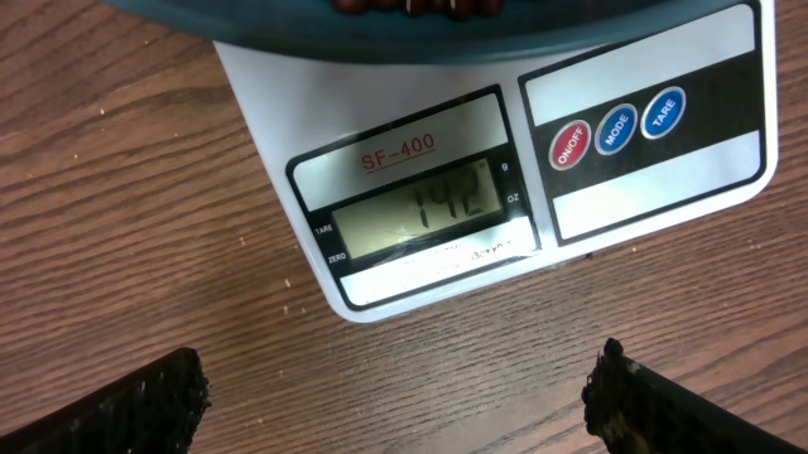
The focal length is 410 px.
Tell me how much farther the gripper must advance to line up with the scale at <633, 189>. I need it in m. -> 0.052 metres
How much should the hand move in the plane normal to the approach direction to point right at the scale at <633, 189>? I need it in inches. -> right: 2.9 inches; up: 1.0 inches
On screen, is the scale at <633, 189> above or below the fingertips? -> above
